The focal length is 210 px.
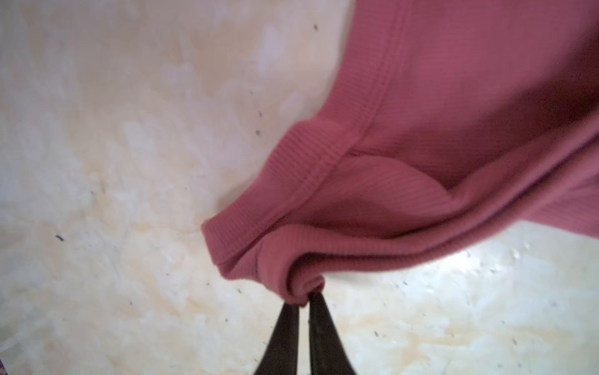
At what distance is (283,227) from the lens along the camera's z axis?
0.304 feet

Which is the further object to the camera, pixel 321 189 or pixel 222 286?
pixel 222 286

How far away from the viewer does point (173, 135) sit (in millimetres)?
108

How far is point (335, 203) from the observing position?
0.09 metres

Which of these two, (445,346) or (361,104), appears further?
(445,346)

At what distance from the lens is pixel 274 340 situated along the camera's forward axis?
0.218 feet

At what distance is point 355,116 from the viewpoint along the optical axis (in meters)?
0.08

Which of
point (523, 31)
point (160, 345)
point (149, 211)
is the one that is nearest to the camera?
point (523, 31)

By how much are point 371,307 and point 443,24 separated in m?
0.12

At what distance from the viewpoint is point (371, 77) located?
76 mm

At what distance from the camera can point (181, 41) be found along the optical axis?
0.10 meters

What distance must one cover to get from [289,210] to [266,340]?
0.09m

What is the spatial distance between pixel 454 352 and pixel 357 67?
13.6 centimetres

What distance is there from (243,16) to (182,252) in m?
0.12

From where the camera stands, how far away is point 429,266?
0.10 meters

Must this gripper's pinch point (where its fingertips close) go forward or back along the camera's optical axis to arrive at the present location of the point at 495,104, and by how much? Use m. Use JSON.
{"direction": "back", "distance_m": 0.022}

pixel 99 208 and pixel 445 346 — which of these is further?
pixel 99 208

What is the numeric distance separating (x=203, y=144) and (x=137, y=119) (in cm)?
4.0

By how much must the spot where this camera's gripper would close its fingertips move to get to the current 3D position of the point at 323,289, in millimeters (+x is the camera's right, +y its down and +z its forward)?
(12, 1, 19)

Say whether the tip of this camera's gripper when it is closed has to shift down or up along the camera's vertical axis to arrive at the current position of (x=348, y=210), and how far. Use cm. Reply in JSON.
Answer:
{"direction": "up", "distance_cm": 4.1}

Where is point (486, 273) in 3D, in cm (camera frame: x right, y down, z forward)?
(8.1, 3.6, 9.2)

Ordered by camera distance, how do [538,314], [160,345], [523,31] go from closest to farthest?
1. [523,31]
2. [538,314]
3. [160,345]

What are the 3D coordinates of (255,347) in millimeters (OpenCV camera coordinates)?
(-31, 98, 136)

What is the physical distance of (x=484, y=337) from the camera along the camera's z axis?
0.10 m

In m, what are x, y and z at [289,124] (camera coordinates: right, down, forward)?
(-0.006, -0.025, 0.094)

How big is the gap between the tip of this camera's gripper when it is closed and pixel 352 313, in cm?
3.6
